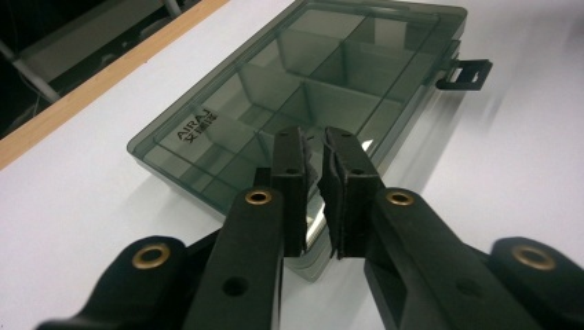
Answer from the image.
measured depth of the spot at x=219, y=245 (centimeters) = 6.2
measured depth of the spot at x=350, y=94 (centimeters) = 17.4
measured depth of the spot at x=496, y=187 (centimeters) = 16.5
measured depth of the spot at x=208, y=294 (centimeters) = 5.1
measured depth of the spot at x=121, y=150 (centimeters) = 25.1
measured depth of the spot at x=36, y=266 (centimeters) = 19.6
